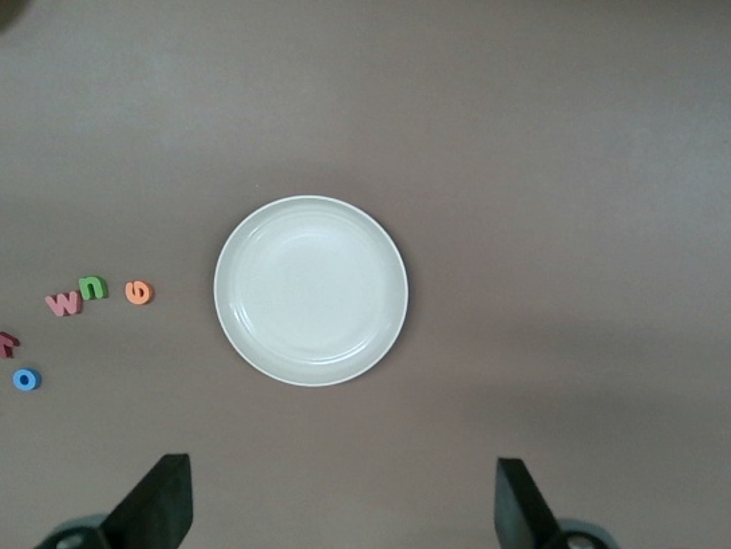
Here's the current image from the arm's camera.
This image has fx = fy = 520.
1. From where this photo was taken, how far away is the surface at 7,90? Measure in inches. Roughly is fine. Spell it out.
twenty-one inches
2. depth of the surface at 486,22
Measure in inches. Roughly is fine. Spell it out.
twenty inches
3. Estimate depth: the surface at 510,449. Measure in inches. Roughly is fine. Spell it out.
twenty-three inches
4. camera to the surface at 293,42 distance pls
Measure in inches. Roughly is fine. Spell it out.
twenty inches
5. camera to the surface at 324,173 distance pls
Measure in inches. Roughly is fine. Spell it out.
twenty-one inches
